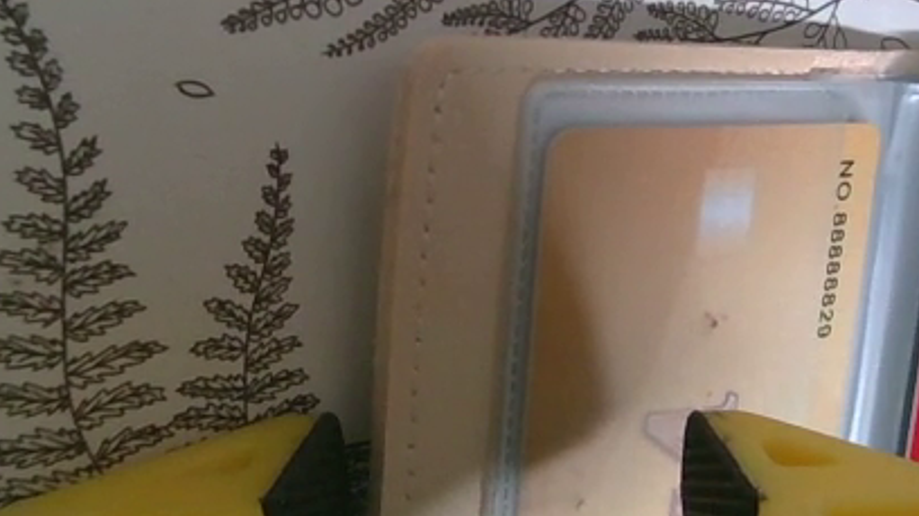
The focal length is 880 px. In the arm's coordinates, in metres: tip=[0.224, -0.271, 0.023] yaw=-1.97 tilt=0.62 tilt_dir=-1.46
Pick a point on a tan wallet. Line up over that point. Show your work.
Tan wallet: at (444, 264)
Where the gripper would land: (506, 445)
Gap right in the picture ≈ -0.007 m
Gap up in the picture ≈ 0.021 m
Picture right, in the arm's axes = (cos(yaw), sin(yaw)) = (cos(-1.97), sin(-1.97)) = (-0.389, -0.921)
Picture up, in the arm's axes = (-sin(yaw), cos(yaw)) = (0.921, -0.389)
Move = gap right × picture right + gap up × picture up = -0.007 × (-0.389, -0.921) + 0.021 × (0.921, -0.389) = (0.022, -0.002) m
Goal = tip + move = (0.224, -0.271) + (0.022, -0.002) = (0.246, -0.273) m
Distance to move = √(0.022² + (-0.002)²) = 0.022 m
Already lined up (within 0.02 m)? 0.022 ≥ 0.02, so no
